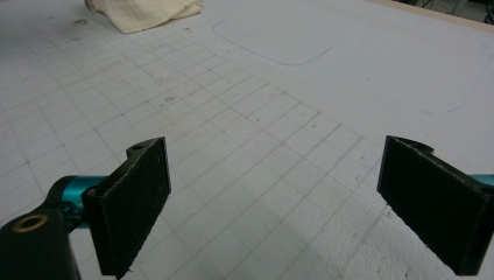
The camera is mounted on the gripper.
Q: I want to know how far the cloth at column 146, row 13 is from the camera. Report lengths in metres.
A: 0.329 meters
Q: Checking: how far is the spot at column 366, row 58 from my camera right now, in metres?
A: 0.266 meters
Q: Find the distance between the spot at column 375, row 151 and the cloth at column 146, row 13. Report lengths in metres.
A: 0.319 meters
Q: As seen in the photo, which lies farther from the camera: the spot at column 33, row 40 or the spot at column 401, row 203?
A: the spot at column 33, row 40
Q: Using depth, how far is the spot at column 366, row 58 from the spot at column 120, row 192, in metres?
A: 0.275 meters
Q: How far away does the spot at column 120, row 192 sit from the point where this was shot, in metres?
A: 0.066 meters
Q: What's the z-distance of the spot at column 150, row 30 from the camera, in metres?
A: 0.325 meters
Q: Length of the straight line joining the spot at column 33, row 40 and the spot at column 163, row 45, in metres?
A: 0.171 meters
